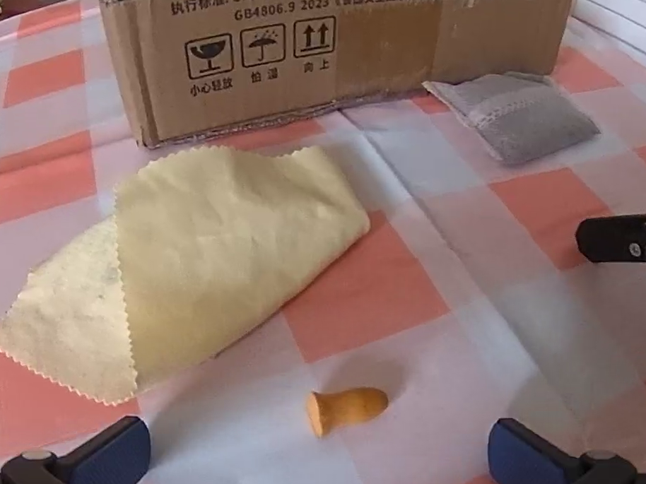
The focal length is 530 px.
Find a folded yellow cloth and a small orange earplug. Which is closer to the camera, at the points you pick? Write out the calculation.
Folded yellow cloth: pixel (192, 262), depth ≈ 17.3 cm
Small orange earplug: pixel (348, 410), depth ≈ 14.9 cm
Compare the depths: 14.9 < 17.3
Answer: small orange earplug
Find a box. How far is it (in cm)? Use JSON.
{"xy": [326, 43], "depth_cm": 21.7}
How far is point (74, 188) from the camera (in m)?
0.21
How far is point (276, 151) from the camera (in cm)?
22.9
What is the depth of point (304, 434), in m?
0.15
